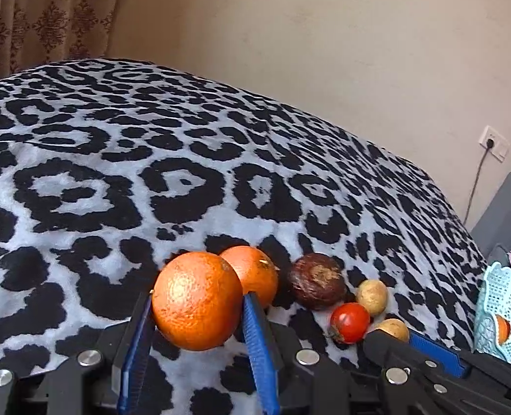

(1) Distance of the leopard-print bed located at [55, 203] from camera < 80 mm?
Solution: No
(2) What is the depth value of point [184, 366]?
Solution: Approximately 132 mm
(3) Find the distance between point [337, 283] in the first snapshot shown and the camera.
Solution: Approximately 193 mm
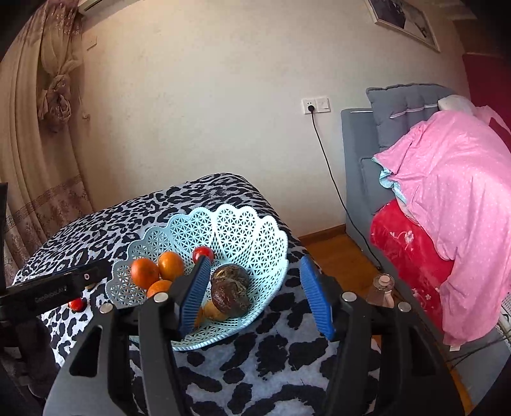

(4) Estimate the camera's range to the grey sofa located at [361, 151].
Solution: Approximately 981 mm
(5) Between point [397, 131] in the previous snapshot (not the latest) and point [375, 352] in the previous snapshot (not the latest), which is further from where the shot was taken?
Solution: Point [397, 131] in the previous snapshot (not the latest)
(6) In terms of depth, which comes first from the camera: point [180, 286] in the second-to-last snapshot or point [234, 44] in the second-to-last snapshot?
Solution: Point [180, 286] in the second-to-last snapshot
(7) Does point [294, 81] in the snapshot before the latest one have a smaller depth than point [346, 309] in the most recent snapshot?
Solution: No
